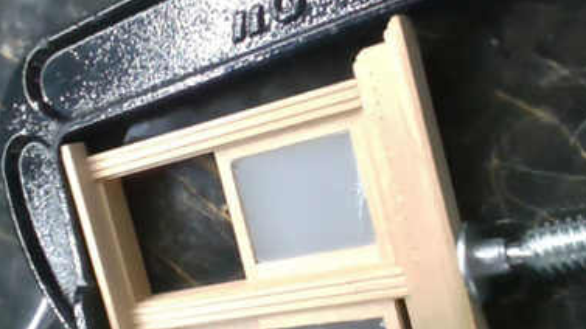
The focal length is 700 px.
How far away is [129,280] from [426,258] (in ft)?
0.413

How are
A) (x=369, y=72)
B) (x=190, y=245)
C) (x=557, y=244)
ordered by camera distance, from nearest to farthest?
1. (x=557, y=244)
2. (x=369, y=72)
3. (x=190, y=245)

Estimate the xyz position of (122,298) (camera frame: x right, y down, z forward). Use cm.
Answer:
(-6.9, 5.4, 27.8)

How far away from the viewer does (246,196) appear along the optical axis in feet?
0.845

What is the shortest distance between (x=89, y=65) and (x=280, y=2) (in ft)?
0.285

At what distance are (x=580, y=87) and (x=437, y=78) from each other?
42 mm

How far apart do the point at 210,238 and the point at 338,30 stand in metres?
0.100

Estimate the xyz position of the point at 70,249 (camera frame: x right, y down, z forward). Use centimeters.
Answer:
(-9.1, 3.5, 28.4)

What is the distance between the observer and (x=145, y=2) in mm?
260

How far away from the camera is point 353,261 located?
9.55 inches

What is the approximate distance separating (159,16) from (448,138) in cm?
11.3

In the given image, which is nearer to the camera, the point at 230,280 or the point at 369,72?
the point at 369,72

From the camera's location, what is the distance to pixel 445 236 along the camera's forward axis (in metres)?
0.214

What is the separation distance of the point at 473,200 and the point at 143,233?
0.443 ft

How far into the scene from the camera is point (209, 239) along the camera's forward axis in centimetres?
27.4

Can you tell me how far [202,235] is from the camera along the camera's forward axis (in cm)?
27.5

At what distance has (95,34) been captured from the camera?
275 mm

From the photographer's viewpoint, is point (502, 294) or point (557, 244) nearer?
point (557, 244)

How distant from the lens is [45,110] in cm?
28.5

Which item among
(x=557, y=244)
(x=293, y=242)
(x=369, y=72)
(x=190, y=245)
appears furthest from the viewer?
(x=190, y=245)

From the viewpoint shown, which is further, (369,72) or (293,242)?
(293,242)

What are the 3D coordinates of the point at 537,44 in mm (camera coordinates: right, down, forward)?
(72, -36, 213)

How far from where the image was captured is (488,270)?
210 millimetres
